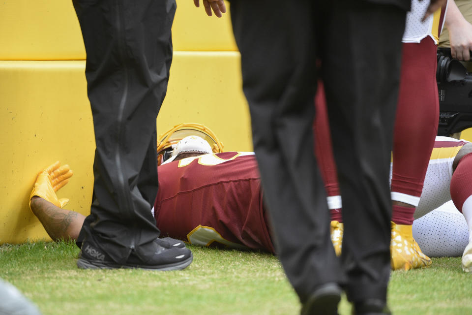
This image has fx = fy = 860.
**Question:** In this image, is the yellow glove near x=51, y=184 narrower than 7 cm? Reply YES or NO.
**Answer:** NO.

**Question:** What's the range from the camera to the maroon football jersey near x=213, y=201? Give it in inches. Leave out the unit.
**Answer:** 99.4

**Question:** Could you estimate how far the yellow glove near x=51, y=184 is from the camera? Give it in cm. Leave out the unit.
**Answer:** 273.3

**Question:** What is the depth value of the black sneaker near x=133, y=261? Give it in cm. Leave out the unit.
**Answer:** 214.3

